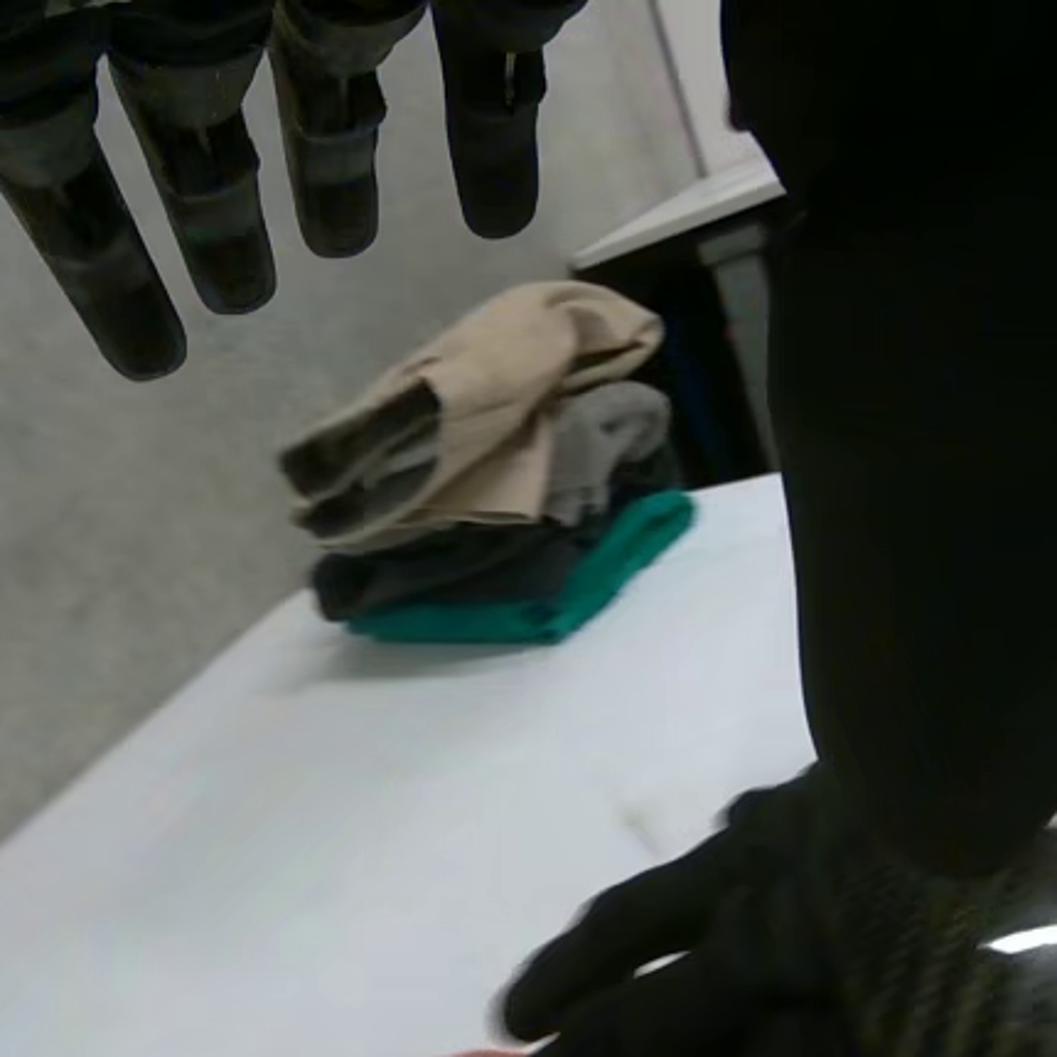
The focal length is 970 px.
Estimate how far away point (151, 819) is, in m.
0.62
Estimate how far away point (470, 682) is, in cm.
61.5
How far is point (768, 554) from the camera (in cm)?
62.1
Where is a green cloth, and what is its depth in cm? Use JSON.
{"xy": [655, 522], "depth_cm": 69.5}
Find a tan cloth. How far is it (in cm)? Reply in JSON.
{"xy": [448, 441], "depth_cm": 54.3}
